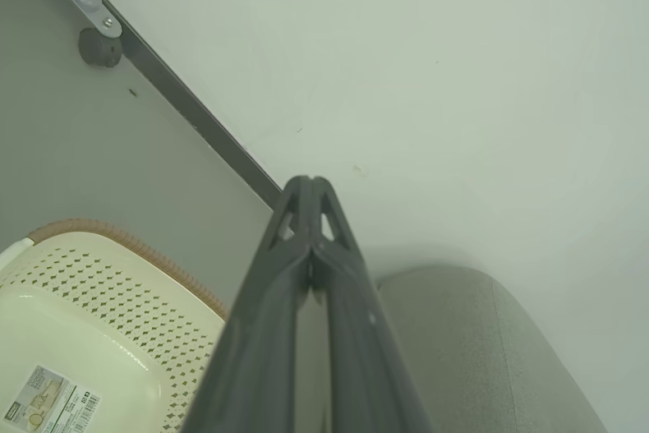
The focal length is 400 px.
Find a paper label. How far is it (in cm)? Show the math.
Location: (52, 409)
Opposite edges: (20, 392), (87, 425)
Size in pixels = sqrt((87 - 20)**2 + (425 - 392)**2) = 75 px
True size ~ 8.1 cm
Distance from the camera = focal length * true size / size in pixels = 400 * 8.1 / 75 = 43.2 cm
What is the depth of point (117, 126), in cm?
64.0
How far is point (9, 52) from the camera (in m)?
0.55
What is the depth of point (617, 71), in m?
0.54
